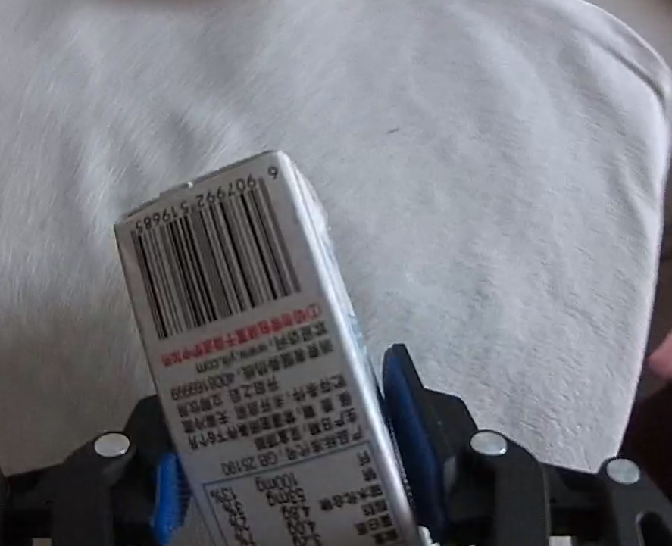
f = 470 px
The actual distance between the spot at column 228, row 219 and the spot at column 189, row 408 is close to 3.5 cm.
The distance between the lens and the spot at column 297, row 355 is 7.9 cm.
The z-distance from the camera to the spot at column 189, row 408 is 7.9 cm.
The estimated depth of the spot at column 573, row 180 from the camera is 19.0 cm.
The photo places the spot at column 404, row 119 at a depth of 18.6 cm.
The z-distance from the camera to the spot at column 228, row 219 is 8.2 cm.
